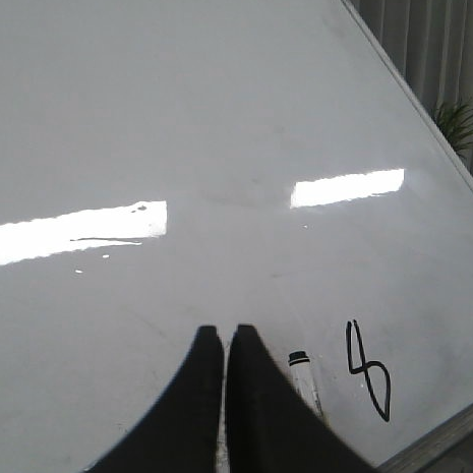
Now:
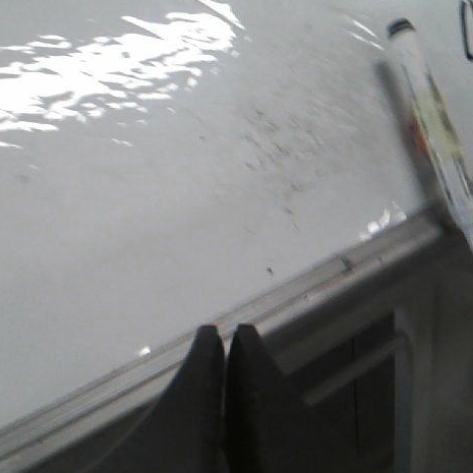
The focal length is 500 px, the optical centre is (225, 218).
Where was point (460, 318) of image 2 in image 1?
out of view
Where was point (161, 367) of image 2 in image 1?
out of view
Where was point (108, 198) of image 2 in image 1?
out of view
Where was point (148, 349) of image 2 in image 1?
out of view
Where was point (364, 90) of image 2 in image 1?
hidden
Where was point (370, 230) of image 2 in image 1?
out of view
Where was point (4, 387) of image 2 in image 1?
out of view
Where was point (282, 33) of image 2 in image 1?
hidden
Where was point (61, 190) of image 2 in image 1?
out of view
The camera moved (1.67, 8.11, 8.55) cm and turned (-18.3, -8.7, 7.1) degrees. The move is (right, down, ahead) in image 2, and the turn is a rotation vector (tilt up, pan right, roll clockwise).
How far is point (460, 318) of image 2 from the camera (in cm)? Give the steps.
In image 1: out of view, so can't triangulate
Estimated depth ~ 41.6 cm
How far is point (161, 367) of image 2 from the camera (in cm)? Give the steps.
In image 1: out of view, so can't triangulate
Estimated depth ~ 21.7 cm
